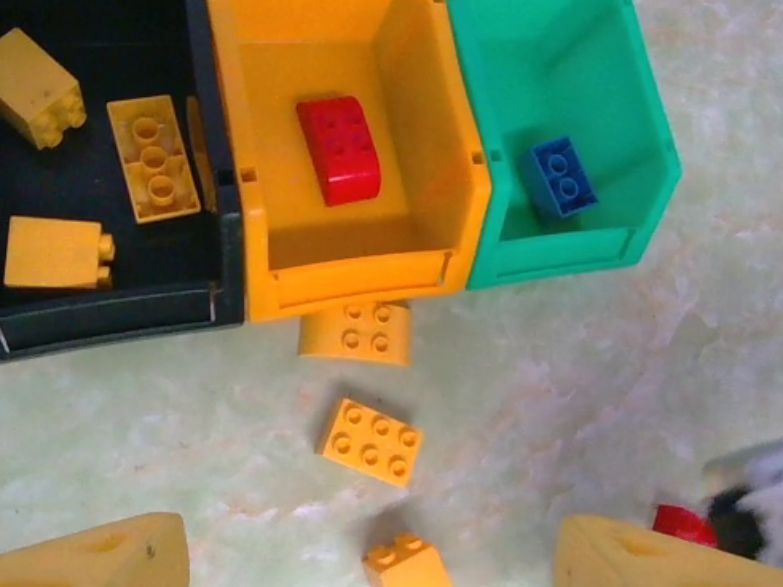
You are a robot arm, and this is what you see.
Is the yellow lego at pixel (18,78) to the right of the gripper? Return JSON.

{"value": false}

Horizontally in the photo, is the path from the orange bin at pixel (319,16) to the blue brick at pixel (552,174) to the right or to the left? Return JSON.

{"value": "right"}

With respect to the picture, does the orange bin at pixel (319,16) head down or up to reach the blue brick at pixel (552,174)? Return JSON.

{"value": "down"}

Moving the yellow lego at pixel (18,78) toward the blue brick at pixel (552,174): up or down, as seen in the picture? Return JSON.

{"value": "down"}

